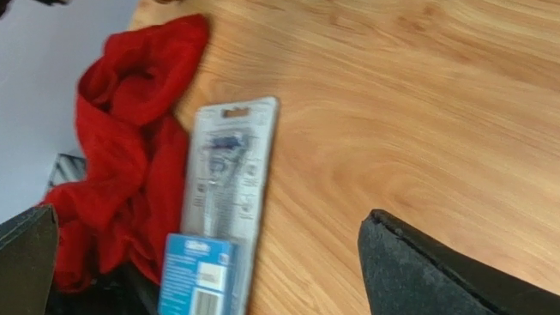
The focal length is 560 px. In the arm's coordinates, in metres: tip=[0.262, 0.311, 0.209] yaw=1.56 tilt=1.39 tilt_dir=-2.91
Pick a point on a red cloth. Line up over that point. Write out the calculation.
Red cloth: at (120, 208)
Spot straight below the gripper: (538, 287)
Gap right in the image ≈ -0.317 m
Gap up in the image ≈ 0.108 m
Image right, in the arm's axes = (cos(yaw), sin(yaw)) = (cos(1.56), sin(1.56)) = (0.011, 1.000)
Image up, in the arm's axes = (-sin(yaw), cos(yaw)) = (-1.000, 0.011)
Move = gap right × image right + gap up × image up = -0.317 × (0.011, 1.000) + 0.108 × (-1.000, 0.011) = (-0.111, -0.316) m
Goal = tip + move = (0.262, 0.311) + (-0.111, -0.316) = (0.151, -0.005) m
Length of the move = √((-0.111)² + (-0.316)²) = 0.335 m
Lined up already (within 0.02 m)? 0.335 ≥ 0.02, so no
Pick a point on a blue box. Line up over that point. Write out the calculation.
Blue box: at (196, 281)
Spot straight below the gripper: (538, 287)
Gap right in the image ≈ -0.242 m
Gap up in the image ≈ 0.034 m
Image right, in the arm's axes = (cos(yaw), sin(yaw)) = (cos(1.56), sin(1.56)) = (0.011, 1.000)
Image up, in the arm's axes = (-sin(yaw), cos(yaw)) = (-1.000, 0.011)
Move = gap right × image right + gap up × image up = -0.242 × (0.011, 1.000) + 0.034 × (-1.000, 0.011) = (-0.037, -0.242) m
Goal = tip + move = (0.262, 0.311) + (-0.037, -0.242) = (0.225, 0.069) m
Length of the move = √((-0.037)² + (-0.242)²) = 0.245 m
Lined up already (within 0.02 m)? 0.245 ≥ 0.02, so no
